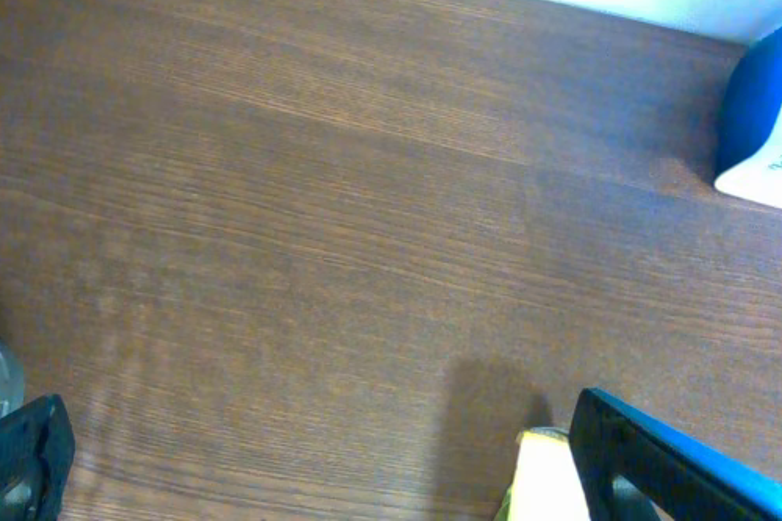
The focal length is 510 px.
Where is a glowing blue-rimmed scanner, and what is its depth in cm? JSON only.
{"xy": [770, 154], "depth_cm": 34.7}
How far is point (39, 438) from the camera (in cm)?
8.5
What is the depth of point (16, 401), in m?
0.31
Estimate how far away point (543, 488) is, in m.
0.31
